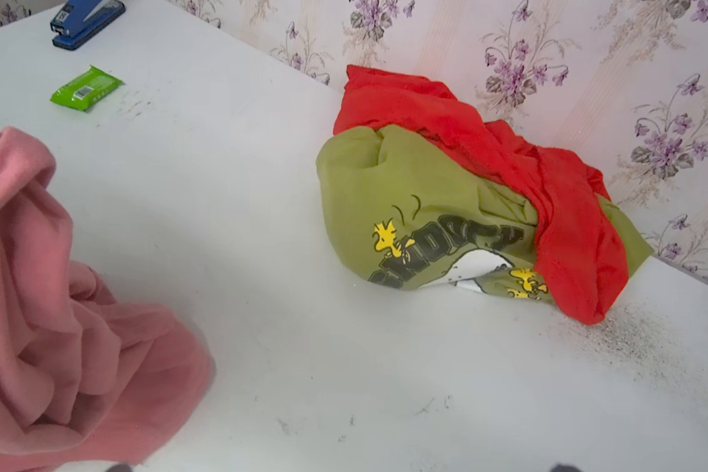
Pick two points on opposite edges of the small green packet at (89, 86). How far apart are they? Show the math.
True size: about 7.5 cm
Opposite edges: (64, 105), (107, 73)
Apparent size = sqrt((107 - 64)^2 + (105 - 73)^2) = 54 px
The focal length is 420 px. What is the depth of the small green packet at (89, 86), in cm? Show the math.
Distance = focal length * true size / apparent size = 420 * 7.5 / 54 = 58.3 cm
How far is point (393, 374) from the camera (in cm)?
43.0
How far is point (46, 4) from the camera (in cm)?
76.7
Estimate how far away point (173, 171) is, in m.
0.54
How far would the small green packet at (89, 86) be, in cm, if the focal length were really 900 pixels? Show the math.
Distance = focal length * true size / apparent size = 900 * 7.5 / 54 = 125.0 cm
